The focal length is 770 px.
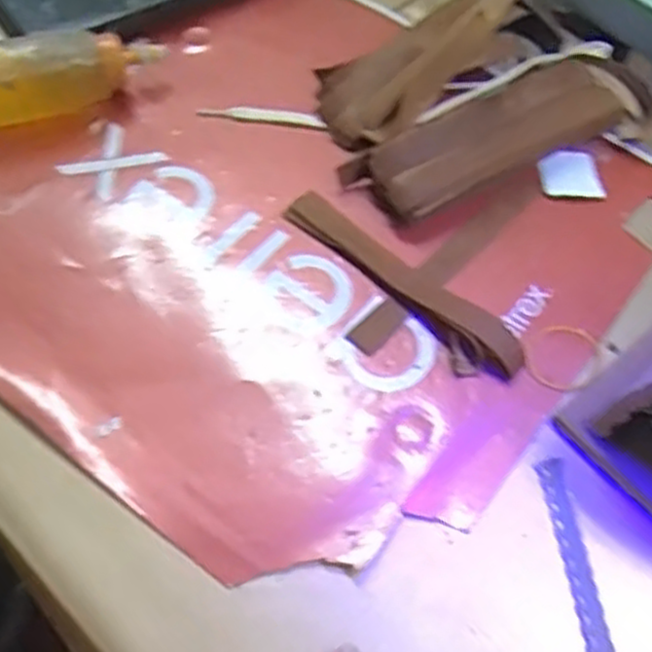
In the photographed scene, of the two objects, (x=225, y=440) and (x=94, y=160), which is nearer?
(x=225, y=440)

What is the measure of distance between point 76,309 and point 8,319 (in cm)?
3.7

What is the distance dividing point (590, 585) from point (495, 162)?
0.261 m

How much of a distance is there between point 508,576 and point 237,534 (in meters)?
0.137

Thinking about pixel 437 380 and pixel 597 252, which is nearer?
pixel 437 380

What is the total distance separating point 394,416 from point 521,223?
16.6 centimetres

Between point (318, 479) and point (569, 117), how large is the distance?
0.294 metres

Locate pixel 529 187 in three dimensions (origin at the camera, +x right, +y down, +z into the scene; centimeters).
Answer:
(13.6, -9.2, 51.8)

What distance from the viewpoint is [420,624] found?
0.369 metres

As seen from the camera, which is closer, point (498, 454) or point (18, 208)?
point (498, 454)

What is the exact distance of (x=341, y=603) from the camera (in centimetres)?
37.1

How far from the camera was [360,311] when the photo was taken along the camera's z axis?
458 millimetres

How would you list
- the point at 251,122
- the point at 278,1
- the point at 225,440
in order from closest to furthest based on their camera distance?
1. the point at 225,440
2. the point at 251,122
3. the point at 278,1

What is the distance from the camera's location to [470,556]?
1.271 ft

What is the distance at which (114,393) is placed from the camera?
420 millimetres

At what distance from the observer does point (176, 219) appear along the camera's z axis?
0.485 meters

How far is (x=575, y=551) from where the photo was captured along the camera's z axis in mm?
392

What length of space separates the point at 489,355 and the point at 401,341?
5.1 cm

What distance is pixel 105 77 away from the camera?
1.717 ft

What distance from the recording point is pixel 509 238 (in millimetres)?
497

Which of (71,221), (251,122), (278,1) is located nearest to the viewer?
(71,221)

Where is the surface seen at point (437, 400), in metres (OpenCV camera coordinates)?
(0.062, 0.042, 0.430)

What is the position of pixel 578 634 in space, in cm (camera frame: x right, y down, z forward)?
(12.2, 15.0, 36.9)
